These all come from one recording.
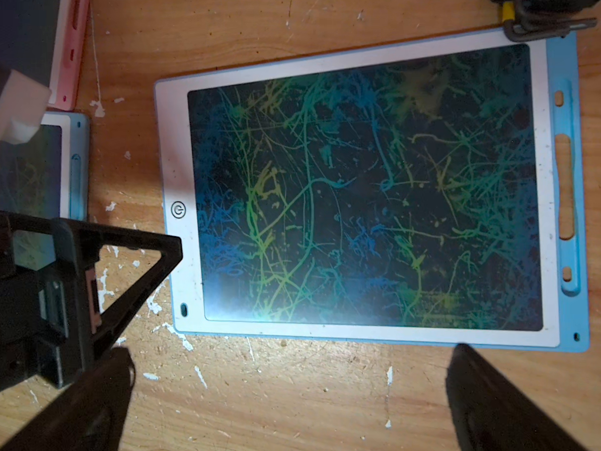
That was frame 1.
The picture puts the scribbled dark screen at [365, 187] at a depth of 23 cm.
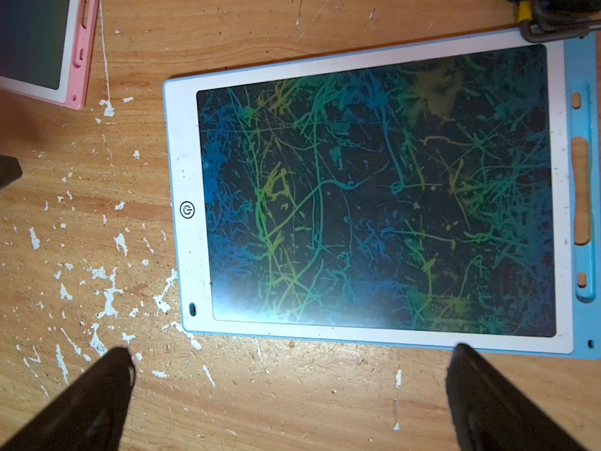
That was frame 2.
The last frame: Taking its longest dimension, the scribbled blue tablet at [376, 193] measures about 28 cm.
